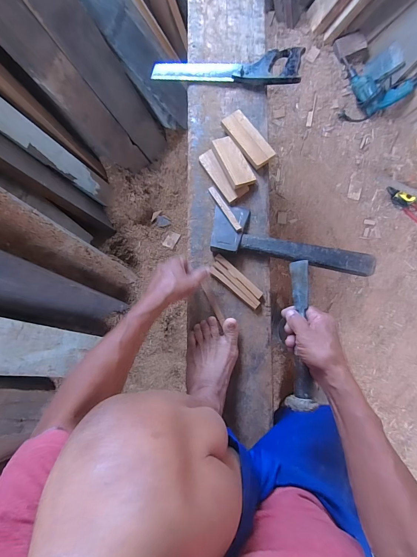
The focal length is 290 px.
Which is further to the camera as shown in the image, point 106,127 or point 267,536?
point 106,127

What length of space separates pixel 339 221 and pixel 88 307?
1.018m

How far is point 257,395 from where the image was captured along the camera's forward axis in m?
0.588

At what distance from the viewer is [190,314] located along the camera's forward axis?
620mm

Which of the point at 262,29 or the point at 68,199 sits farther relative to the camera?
the point at 68,199

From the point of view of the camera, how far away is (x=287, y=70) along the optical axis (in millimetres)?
633

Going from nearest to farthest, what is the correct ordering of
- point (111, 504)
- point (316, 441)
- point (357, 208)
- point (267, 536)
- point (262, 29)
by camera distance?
point (111, 504), point (267, 536), point (316, 441), point (262, 29), point (357, 208)

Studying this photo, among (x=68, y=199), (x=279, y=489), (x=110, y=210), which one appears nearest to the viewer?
(x=279, y=489)

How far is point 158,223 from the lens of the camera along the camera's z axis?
119.5cm

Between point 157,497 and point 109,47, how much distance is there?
3.674 ft

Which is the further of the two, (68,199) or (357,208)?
(357,208)

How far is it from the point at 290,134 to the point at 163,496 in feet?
4.440

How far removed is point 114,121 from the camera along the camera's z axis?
1.005 meters

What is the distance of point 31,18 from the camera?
70.6cm

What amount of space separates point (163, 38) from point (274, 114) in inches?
20.12

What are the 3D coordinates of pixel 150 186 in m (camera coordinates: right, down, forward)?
(-0.236, -0.375, 1.191)

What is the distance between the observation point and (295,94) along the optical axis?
1.259m

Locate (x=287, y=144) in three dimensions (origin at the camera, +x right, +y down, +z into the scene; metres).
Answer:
(0.338, -0.572, 1.246)

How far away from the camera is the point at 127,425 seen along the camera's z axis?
0.666 ft

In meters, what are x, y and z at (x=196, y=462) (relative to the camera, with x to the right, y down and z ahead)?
(-0.009, 0.138, 0.220)

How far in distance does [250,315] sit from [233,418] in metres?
0.207

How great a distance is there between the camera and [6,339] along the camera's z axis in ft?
2.140

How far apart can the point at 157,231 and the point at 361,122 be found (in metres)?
0.962
